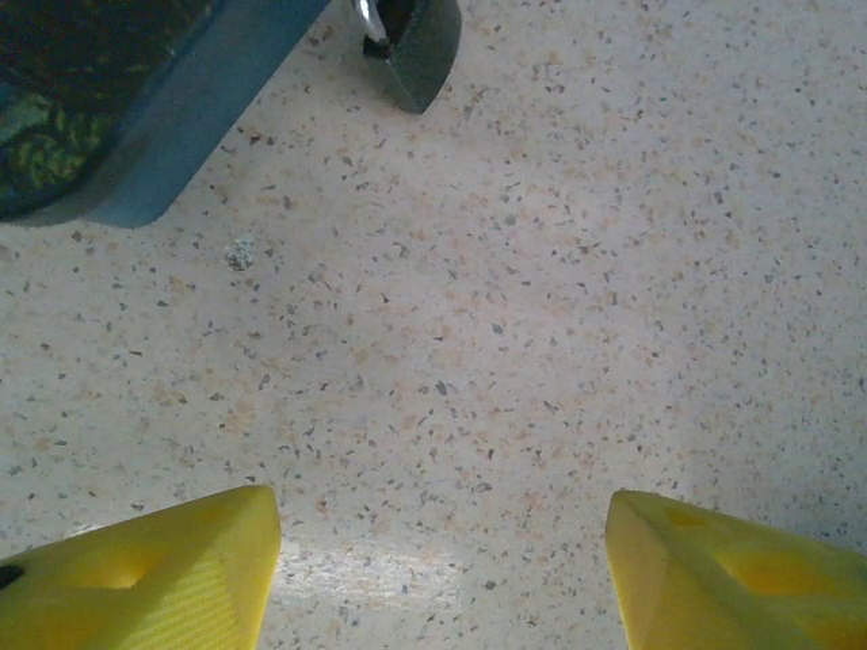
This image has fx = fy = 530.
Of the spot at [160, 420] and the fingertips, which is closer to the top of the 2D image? The spot at [160, 420] is nearer the top of the 2D image than the fingertips.
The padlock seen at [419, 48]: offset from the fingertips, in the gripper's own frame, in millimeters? It's 6 mm left, 75 mm up and 83 mm forward.
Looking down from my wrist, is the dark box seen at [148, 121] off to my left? Yes.
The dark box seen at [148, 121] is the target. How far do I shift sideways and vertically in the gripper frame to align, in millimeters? Shift 43 mm left and 65 mm up.
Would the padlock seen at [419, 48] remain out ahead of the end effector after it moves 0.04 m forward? Yes.
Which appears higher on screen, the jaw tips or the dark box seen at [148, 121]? In the picture, the dark box seen at [148, 121] appears higher than the jaw tips.
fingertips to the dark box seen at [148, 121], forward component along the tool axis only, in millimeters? 13 mm from the fingertips.
